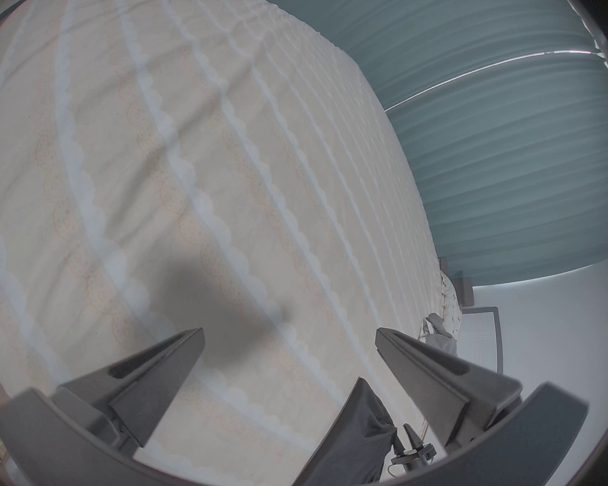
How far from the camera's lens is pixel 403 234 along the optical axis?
0.535m

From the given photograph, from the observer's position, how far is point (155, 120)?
105 mm

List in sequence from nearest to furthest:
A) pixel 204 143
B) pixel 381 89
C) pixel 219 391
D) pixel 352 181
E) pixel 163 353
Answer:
pixel 163 353
pixel 219 391
pixel 204 143
pixel 352 181
pixel 381 89

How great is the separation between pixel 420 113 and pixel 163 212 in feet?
5.230

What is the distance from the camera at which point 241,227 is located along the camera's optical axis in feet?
0.508

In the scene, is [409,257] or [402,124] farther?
[402,124]

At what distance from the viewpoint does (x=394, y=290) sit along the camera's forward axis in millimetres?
399

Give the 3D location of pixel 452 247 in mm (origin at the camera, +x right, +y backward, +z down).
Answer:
(1306, -1397, 42)

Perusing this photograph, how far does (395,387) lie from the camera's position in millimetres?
362

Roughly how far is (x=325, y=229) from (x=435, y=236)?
164.1 centimetres

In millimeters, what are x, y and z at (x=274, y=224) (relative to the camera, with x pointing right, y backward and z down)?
(-29, -181, -18)

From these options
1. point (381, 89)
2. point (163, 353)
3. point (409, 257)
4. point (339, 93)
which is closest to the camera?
point (163, 353)

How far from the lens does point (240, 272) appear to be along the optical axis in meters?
0.147

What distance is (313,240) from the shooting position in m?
0.220

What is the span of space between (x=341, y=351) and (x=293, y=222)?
0.181 m

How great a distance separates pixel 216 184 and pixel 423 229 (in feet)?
3.322

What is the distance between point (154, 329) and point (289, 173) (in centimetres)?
19.9

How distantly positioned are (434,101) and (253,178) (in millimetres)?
1530

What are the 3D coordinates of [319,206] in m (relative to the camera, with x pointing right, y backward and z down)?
(0.021, -0.242, -0.048)

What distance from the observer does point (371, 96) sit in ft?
2.482

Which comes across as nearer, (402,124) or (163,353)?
(163,353)

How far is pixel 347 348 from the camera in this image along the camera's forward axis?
238 millimetres

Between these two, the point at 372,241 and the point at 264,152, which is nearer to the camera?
the point at 264,152
